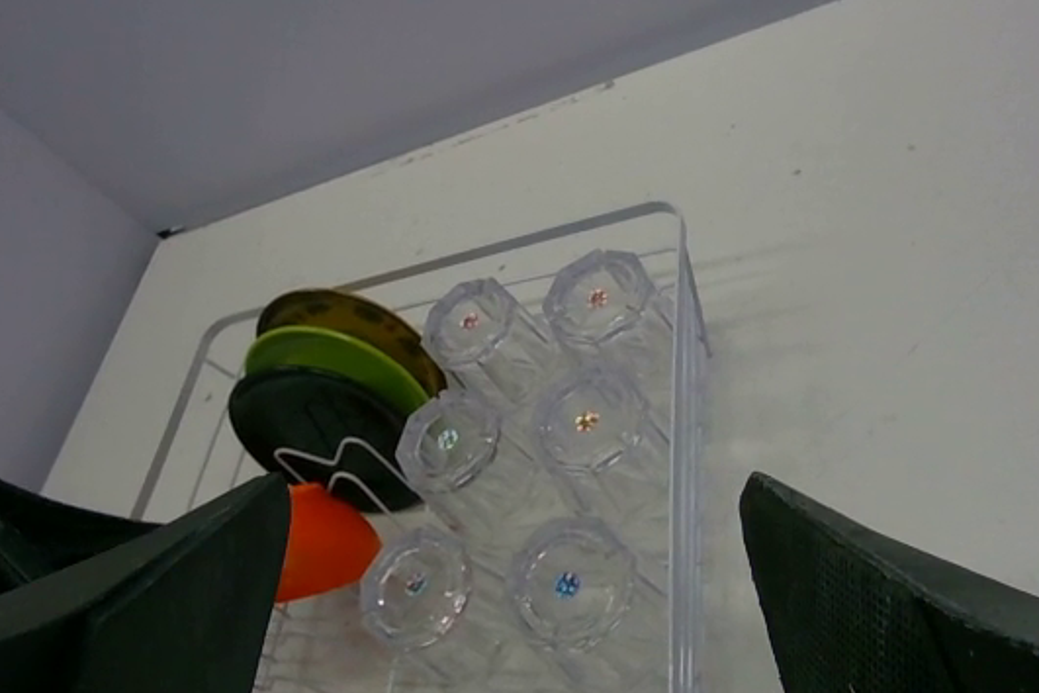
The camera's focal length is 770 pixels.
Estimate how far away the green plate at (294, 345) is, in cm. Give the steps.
Real size ~ 12.0 cm
Edge pixels: (253, 343), (422, 385)
Apparent size = sqrt((422 - 253)**2 + (385 - 343)**2) = 174 px
Depth = focal length * real size / apparent size = 770 * 12.0 / 174 = 53.1 cm
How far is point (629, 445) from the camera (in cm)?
37.8
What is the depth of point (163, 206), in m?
1.019
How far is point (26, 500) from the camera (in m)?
0.326
